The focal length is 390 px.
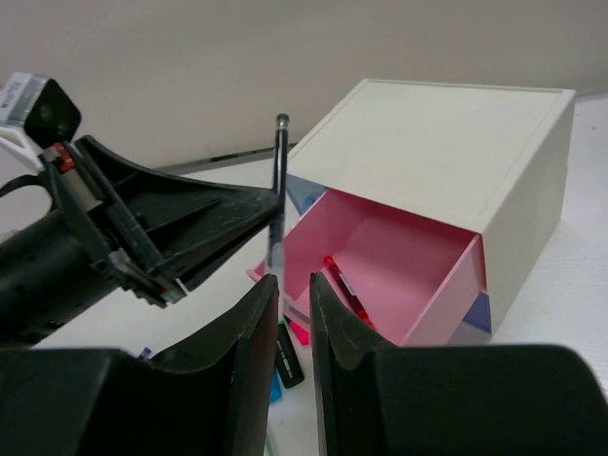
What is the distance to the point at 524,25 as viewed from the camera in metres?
0.514

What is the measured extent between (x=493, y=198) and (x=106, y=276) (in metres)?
0.256

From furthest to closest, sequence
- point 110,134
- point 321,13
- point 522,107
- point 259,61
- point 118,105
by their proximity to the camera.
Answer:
point 110,134 → point 118,105 → point 259,61 → point 321,13 → point 522,107

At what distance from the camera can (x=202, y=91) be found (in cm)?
70.5

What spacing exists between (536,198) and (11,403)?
375 mm

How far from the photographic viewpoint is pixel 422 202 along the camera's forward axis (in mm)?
300

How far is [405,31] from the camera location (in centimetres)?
55.3

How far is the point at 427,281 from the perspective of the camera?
335 mm

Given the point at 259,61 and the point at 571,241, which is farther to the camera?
the point at 259,61

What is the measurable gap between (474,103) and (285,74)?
14.64 inches

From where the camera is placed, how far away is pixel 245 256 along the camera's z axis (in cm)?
58.2

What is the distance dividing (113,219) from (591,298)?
41.2 cm

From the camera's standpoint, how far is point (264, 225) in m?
0.238

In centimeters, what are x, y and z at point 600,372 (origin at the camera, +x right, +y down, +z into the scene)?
(25.0, 12.2, 31.7)

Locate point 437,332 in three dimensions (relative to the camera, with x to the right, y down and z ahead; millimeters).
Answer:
(96, 75, 275)

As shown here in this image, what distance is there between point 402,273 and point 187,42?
20.97 inches

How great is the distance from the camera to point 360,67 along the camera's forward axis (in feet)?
1.999

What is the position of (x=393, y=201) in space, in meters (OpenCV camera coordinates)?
(0.073, -0.021, 0.313)

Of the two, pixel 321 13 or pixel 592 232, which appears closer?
pixel 592 232

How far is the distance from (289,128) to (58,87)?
513 mm

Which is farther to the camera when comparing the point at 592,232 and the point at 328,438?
the point at 592,232

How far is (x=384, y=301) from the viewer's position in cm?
33.9

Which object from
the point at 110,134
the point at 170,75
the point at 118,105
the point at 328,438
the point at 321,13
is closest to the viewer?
the point at 328,438
